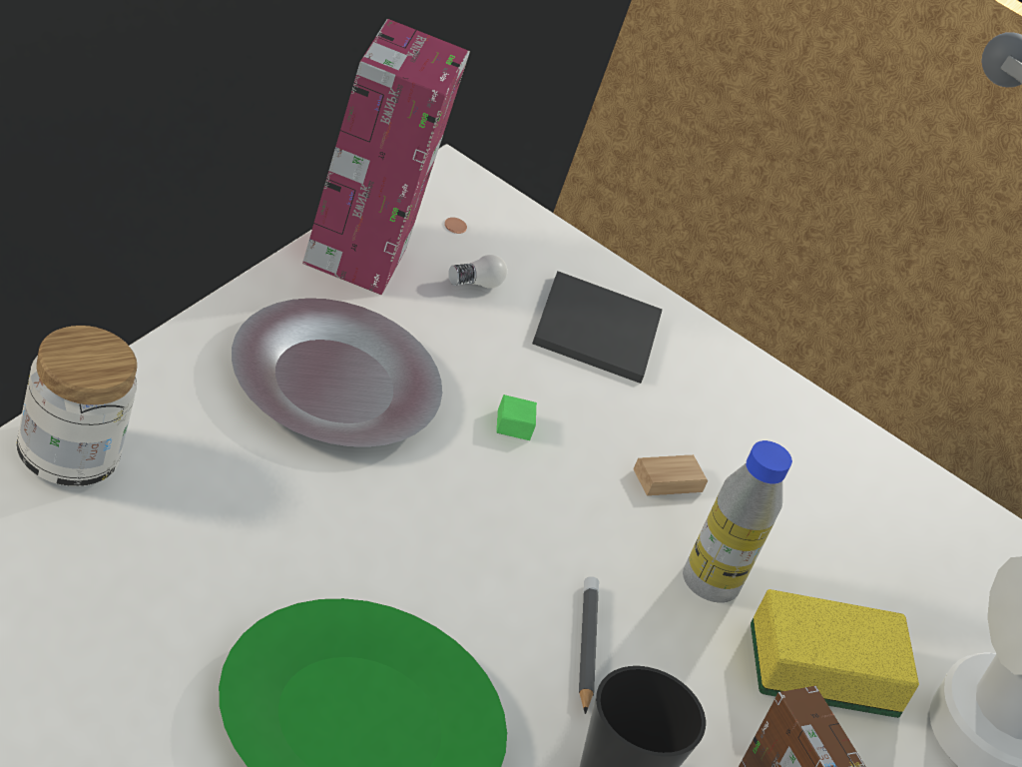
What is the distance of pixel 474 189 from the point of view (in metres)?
2.014

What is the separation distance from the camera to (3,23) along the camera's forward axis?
11.002ft

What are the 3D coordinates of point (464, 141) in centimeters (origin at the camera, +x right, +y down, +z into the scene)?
(-6.8, -35.5, 345.5)

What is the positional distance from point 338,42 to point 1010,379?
1.600 meters

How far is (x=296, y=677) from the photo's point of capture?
1.553m

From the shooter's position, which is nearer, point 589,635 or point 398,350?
point 589,635

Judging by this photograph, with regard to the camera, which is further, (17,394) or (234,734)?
(17,394)

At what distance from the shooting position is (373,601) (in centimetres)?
162.8

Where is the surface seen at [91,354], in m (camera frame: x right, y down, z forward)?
(-0.284, -0.020, 1.592)

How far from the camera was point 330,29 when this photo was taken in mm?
3573

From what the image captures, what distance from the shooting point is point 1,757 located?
1445mm

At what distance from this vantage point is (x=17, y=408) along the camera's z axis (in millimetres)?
2797

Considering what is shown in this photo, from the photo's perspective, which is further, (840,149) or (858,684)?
(840,149)

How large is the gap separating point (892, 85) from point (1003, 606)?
68.6 centimetres

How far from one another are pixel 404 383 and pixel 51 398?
0.313 m

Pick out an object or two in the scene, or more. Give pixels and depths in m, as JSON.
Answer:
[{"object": "block", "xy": [516, 417], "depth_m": 1.783}, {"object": "jar", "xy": [77, 405], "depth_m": 1.575}]

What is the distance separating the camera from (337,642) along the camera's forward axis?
1.580 metres

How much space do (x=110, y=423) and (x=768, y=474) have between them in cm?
45.6
